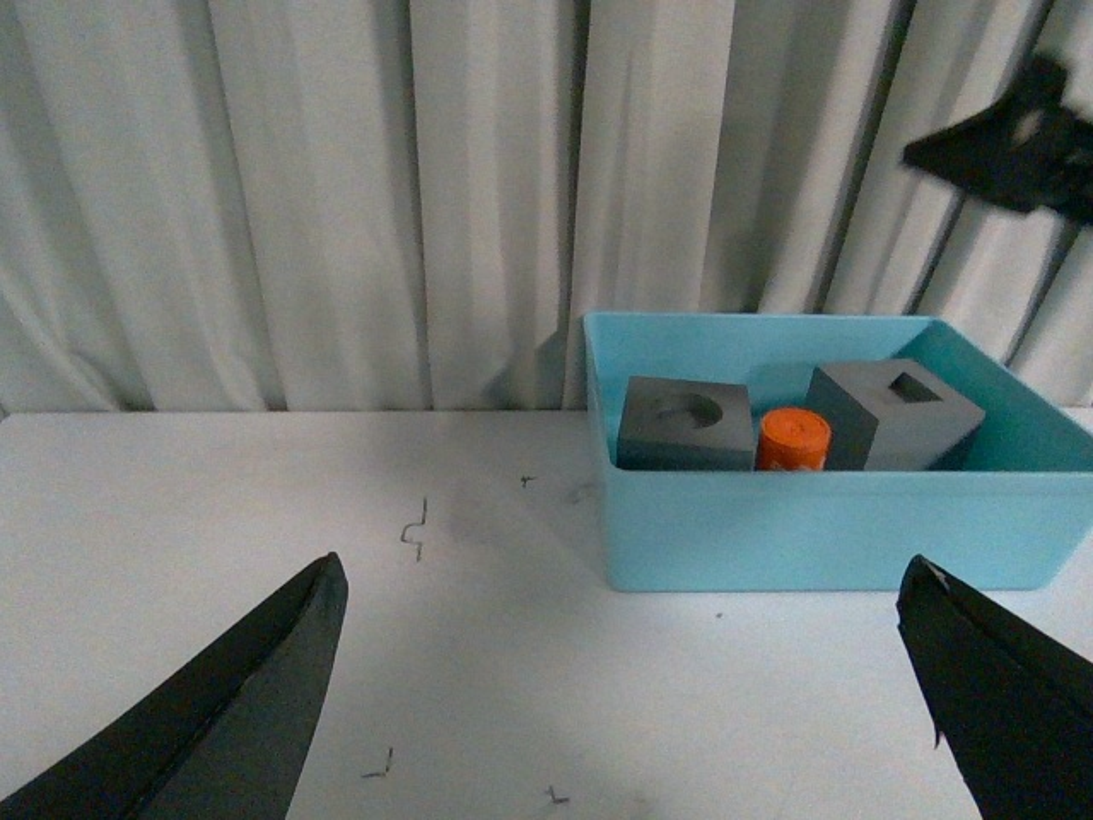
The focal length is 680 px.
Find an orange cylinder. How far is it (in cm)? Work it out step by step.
Position in the image: (794, 436)
Edge pixels: (760, 437), (829, 441)
Size in the image = sqrt((829 - 760)**2 + (441 - 437)**2) = 69 px
True size ~ 4.5 cm
Depth = focal length * true size / size in the image = 680 * 4.5 / 69 = 44.3 cm
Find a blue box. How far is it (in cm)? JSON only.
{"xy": [999, 521], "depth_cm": 40.9}
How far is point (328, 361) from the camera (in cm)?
60.2
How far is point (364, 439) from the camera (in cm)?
59.3
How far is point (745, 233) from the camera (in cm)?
56.9
